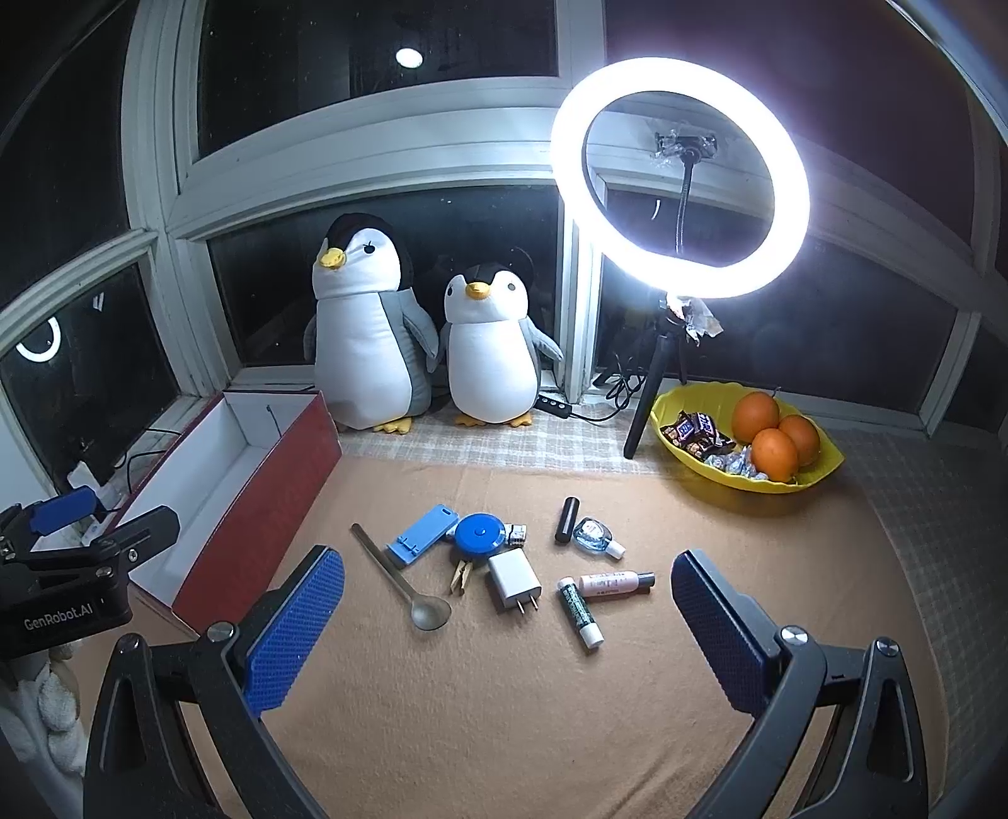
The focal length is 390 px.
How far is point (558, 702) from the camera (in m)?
0.260
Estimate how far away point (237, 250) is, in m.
0.518
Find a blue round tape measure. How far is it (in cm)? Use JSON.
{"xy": [481, 533], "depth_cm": 37.1}
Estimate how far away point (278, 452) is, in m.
0.357
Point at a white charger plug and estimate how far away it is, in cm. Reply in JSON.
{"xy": [516, 581], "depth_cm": 33.0}
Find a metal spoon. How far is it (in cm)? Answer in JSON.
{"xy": [428, 612], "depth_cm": 32.1}
